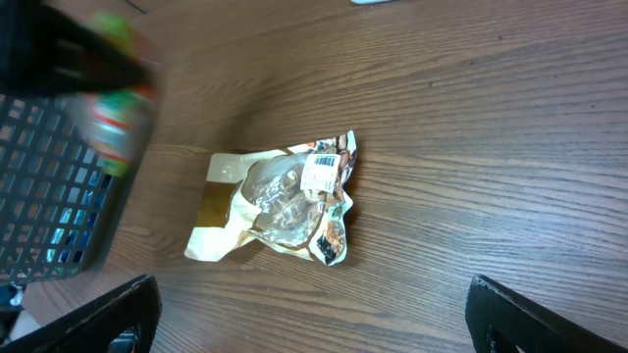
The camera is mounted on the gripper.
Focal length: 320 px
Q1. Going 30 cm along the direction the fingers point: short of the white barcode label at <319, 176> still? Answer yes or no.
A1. No

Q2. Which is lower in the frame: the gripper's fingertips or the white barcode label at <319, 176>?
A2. The gripper's fingertips

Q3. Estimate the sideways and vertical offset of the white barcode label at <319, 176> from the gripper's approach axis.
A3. Right: 0.8 cm, down: 7.8 cm

